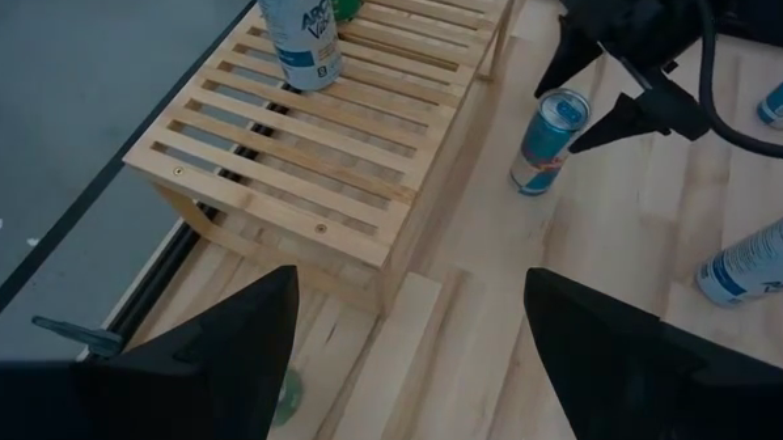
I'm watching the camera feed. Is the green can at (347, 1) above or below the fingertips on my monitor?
above
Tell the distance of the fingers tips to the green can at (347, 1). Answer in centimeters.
38.9 centimetres
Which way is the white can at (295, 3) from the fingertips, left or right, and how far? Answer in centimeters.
7.7 centimetres left
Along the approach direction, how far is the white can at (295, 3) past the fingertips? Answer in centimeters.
25.4 centimetres
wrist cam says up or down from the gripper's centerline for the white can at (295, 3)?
up
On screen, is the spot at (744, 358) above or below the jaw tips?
below
